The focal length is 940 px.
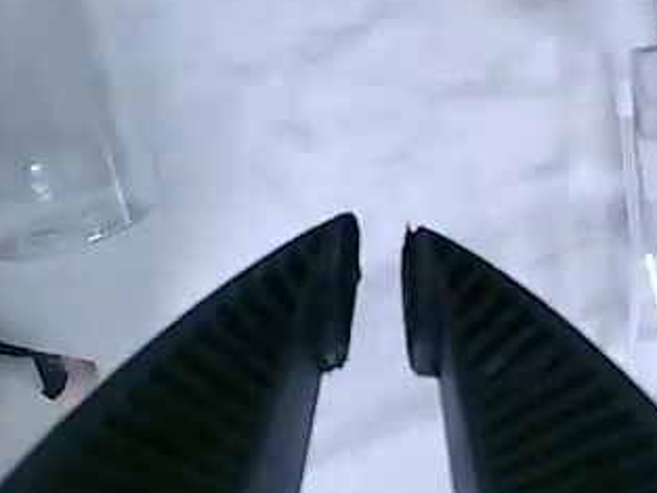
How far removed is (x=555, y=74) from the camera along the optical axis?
9.74 inches

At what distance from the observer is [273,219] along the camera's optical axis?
25.2cm

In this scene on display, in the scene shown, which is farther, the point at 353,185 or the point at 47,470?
the point at 353,185

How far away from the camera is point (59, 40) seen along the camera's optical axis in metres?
0.230

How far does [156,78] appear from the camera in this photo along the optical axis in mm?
235

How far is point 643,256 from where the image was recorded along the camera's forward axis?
0.874 ft

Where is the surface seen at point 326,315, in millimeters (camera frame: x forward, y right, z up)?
(125, 0, -9)

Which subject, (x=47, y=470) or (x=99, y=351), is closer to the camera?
(x=47, y=470)

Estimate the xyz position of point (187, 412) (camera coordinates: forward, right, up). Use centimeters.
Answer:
(10.3, -1.4, -1.7)

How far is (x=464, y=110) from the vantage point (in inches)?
9.74

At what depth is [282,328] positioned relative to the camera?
11.7 centimetres

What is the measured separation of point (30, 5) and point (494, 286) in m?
0.152

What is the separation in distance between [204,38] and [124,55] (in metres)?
0.019

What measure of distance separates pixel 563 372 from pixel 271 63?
0.150 metres

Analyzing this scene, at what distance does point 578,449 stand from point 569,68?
0.563 feet

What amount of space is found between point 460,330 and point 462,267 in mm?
14

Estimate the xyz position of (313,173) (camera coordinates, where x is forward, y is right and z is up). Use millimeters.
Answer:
(248, -4, 19)

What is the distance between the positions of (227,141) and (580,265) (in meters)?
0.105

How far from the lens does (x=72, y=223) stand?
24.6 centimetres

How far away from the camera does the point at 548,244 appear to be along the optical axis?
26.3cm
